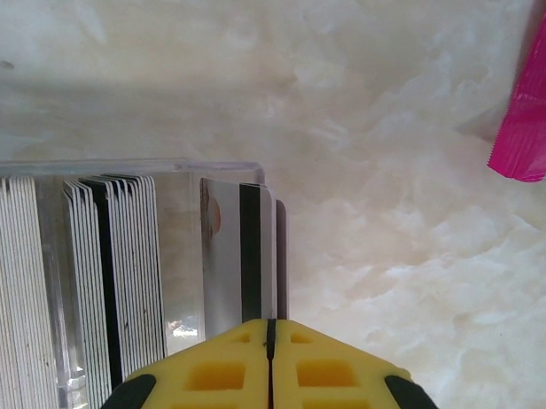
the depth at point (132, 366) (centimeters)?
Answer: The depth of point (132, 366) is 9.8 centimeters.
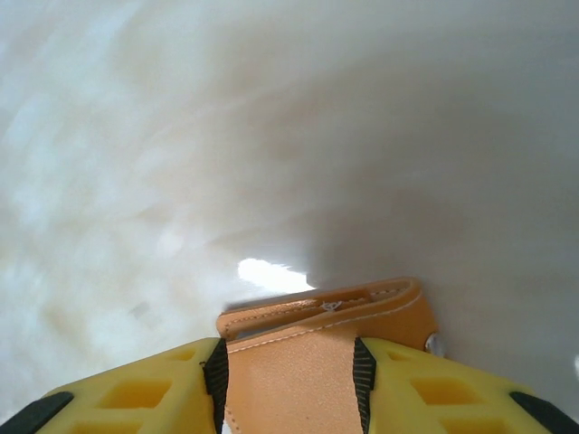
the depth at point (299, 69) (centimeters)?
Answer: The depth of point (299, 69) is 9.0 centimeters.
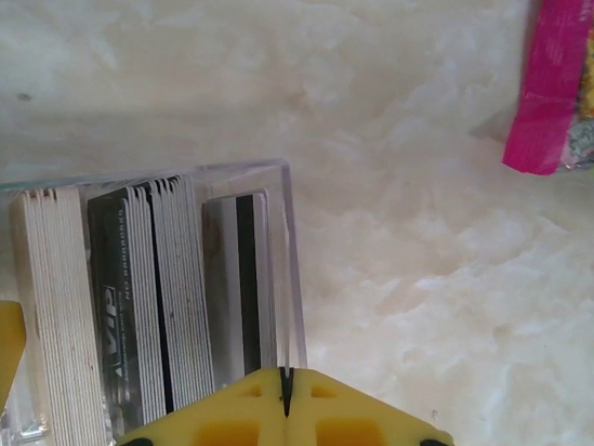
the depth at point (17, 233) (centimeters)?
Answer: The depth of point (17, 233) is 13.5 centimeters.
